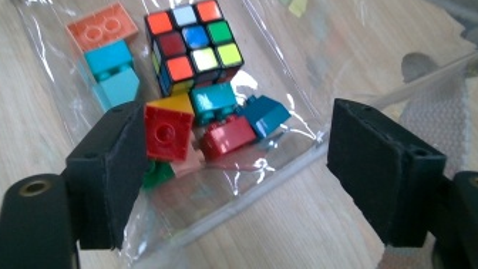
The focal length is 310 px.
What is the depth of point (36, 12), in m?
0.262
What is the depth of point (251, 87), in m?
0.279
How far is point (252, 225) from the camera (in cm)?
24.1
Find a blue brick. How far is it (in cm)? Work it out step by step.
Pixel: (110, 59)
Edge pixels: (90, 68), (128, 51)
Span in pixels = sqrt((128 - 90)^2 + (68 - 51)^2) = 42 px
True span: about 3.1 cm
Distance from the camera = focal length * true span / span in pixels = 310 * 3.1 / 42 = 22.9 cm
